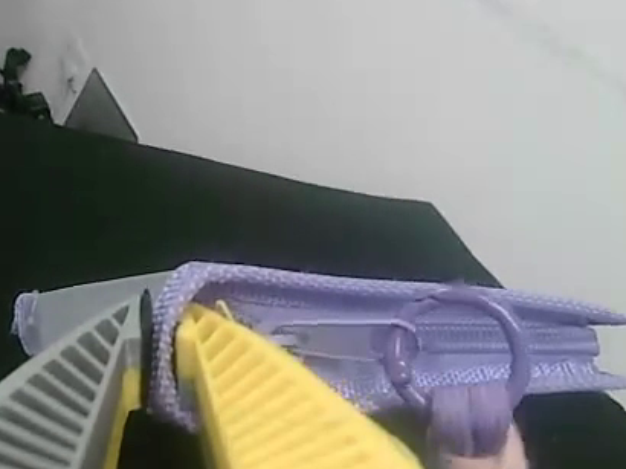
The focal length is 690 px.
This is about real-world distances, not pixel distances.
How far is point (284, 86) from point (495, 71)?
33.5 centimetres

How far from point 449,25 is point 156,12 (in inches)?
26.41

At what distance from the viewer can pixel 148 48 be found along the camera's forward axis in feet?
4.183

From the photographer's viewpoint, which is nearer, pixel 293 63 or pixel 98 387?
pixel 98 387

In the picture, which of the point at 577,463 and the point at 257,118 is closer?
the point at 577,463

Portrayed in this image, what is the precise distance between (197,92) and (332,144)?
1.116ft

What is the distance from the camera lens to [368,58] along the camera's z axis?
0.872 metres

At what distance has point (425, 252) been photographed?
71.0 cm

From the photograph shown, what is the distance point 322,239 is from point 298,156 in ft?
1.217

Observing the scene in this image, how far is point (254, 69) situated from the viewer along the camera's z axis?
103.8 cm

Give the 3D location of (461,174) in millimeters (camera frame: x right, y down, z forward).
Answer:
(160, -65, 775)

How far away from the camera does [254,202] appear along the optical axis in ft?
1.925

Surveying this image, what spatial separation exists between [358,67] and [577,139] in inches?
11.82

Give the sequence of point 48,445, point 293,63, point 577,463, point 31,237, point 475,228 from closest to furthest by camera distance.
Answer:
point 48,445 < point 31,237 < point 577,463 < point 475,228 < point 293,63

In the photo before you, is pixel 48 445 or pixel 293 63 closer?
pixel 48 445

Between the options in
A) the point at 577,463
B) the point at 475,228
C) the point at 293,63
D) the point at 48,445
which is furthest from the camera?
the point at 293,63

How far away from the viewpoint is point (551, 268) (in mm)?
703

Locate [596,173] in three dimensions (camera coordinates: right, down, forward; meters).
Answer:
(0.258, -0.058, 0.676)

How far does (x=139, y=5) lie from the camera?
1307mm

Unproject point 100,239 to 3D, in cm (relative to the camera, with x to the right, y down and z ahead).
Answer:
(-13.6, 0.4, 43.3)

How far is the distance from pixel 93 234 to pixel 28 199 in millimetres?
47

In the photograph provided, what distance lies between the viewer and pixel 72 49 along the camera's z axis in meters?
1.531

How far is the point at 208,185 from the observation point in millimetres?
563
